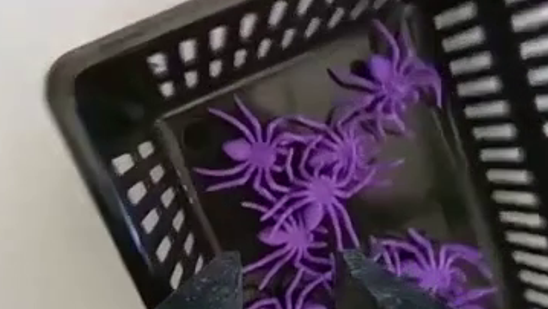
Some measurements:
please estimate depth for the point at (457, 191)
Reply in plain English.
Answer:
17.8 cm from the camera.
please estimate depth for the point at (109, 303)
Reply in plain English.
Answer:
14.8 cm from the camera.
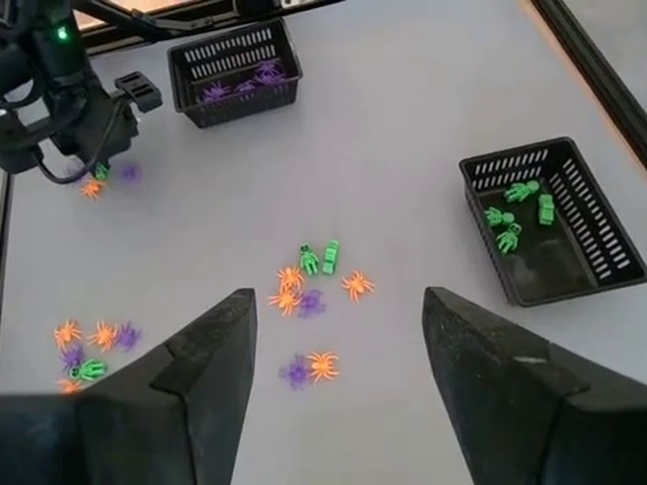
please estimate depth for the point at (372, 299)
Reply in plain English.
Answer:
45.0 cm from the camera.
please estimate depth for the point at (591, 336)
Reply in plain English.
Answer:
42.2 cm from the camera.
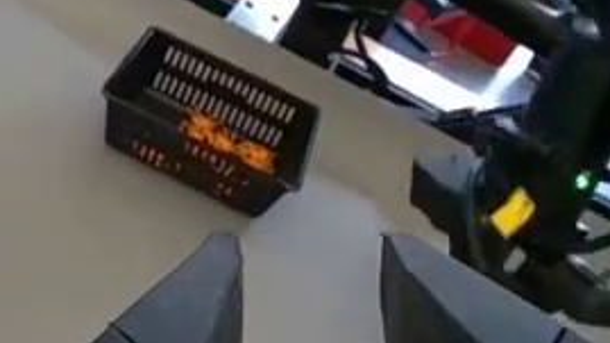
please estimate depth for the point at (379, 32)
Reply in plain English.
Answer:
72.8 cm from the camera.
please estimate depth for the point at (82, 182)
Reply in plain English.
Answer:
48.8 cm from the camera.
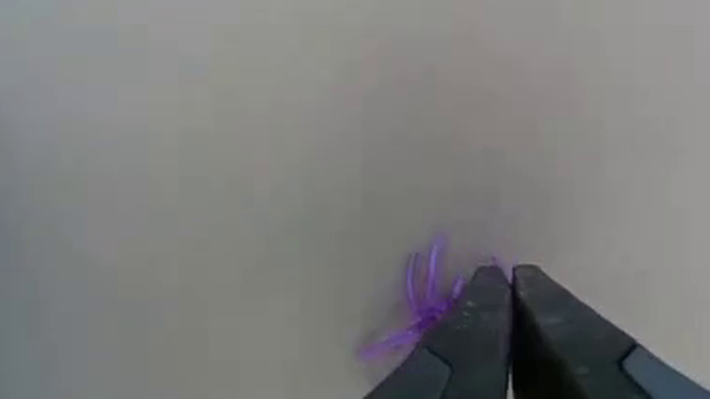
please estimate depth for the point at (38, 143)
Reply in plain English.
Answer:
10.2 cm from the camera.
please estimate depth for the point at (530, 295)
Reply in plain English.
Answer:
8.8 cm from the camera.
